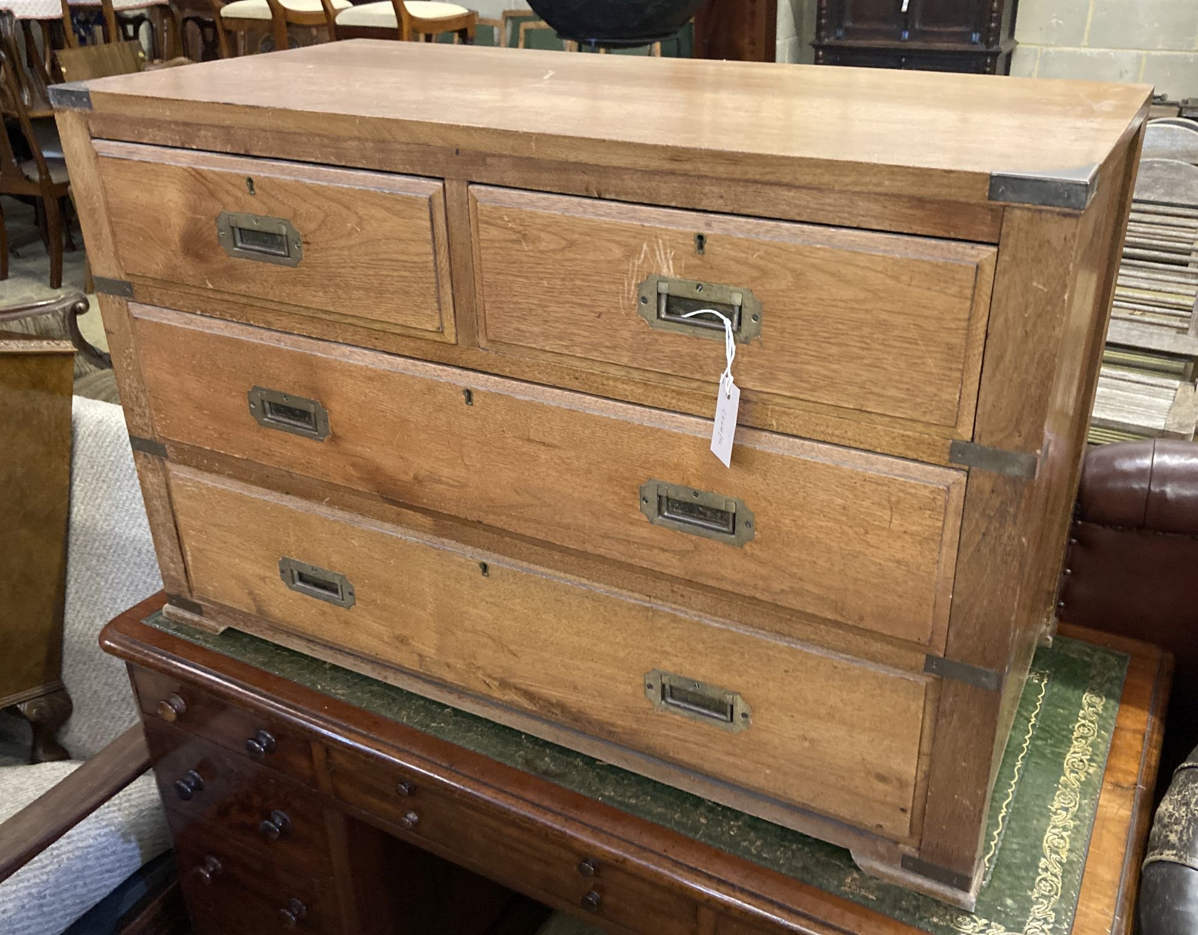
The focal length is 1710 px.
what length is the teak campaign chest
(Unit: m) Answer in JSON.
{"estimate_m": 0.96}
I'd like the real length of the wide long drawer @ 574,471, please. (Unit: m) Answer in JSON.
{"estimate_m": 0.80}
